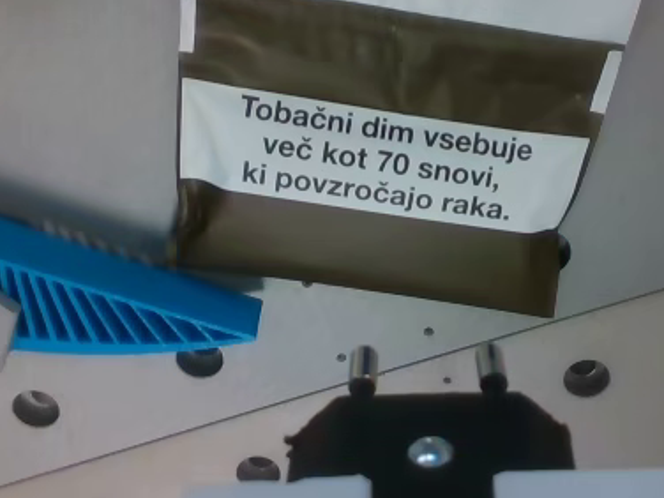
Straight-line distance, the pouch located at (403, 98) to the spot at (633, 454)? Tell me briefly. The distance from the pouch located at (403, 98) to the spot at (633, 454) is 188 millimetres.
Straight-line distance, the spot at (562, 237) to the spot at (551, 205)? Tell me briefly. The distance from the spot at (562, 237) to the spot at (551, 205) is 21 millimetres.
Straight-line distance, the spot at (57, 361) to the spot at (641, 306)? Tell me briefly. The distance from the spot at (57, 361) to the spot at (641, 306) is 227 millimetres.
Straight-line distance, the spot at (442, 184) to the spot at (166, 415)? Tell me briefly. The distance from the spot at (442, 184) to the spot at (166, 415) is 154 millimetres.
